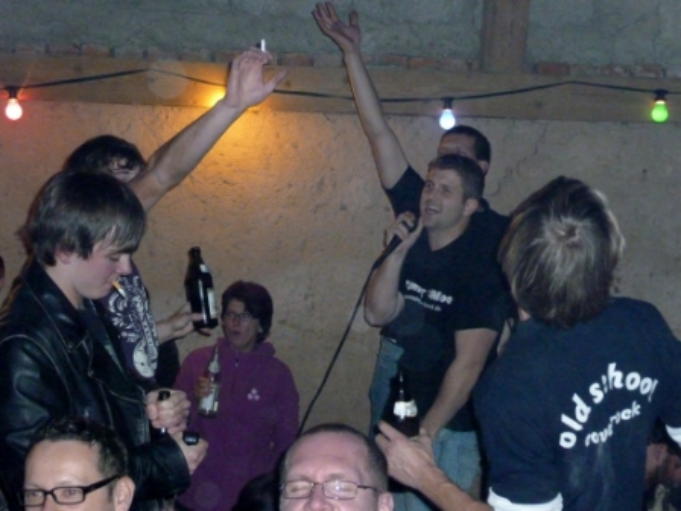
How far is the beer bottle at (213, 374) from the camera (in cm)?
410.0
